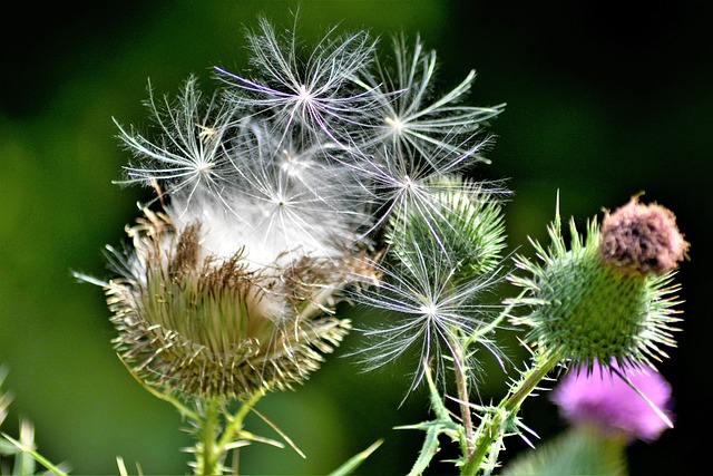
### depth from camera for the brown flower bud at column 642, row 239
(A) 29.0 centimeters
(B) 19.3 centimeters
A

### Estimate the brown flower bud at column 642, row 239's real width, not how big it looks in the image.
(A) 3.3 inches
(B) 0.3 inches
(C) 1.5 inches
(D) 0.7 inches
D

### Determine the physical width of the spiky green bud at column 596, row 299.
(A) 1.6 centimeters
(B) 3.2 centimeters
B

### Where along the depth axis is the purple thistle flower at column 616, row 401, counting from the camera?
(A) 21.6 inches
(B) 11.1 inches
B

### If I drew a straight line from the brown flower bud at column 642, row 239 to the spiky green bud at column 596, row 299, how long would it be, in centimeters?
1.8 centimeters.

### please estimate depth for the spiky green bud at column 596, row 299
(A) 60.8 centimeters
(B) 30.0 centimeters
B

